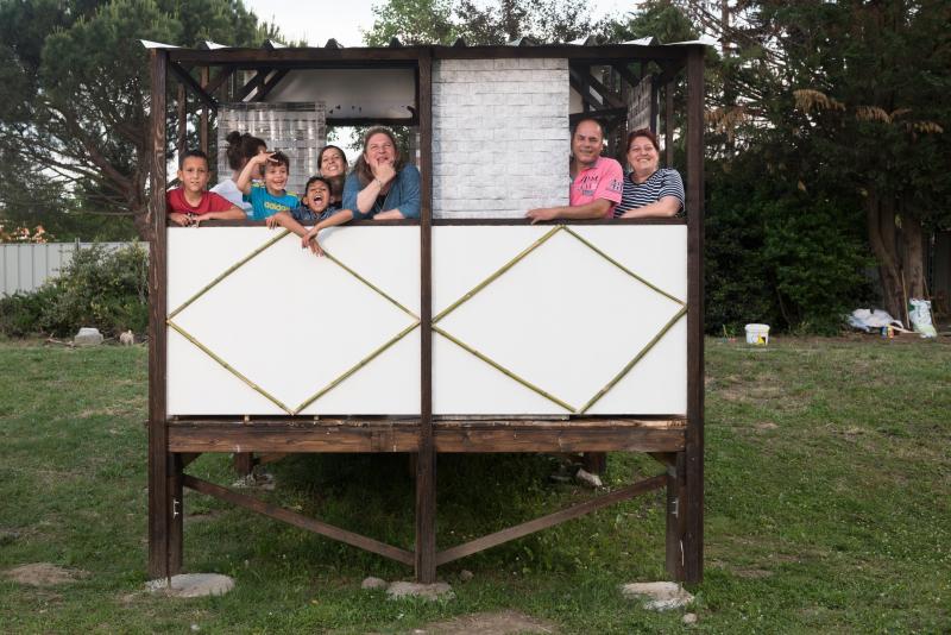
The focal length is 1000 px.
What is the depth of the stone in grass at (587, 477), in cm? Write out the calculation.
Opposite edges: (576, 471), (603, 485)
Physical size: about 28.7 cm
Apparent size = sqrt((603 - 576)^2 + (485 - 471)^2) = 30 px
Distance from the camera = focal length * physical size / apparent size = 1000 * 28.7 / 30 = 956.7 cm
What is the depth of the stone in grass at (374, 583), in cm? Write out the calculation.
Opposite edges: (360, 584), (388, 584)
Physical size: about 17.5 cm
Apparent size = 388 - 360 = 28 px
Distance from the camera = focal length * physical size / apparent size = 1000 * 17.5 / 28 = 625.0 cm
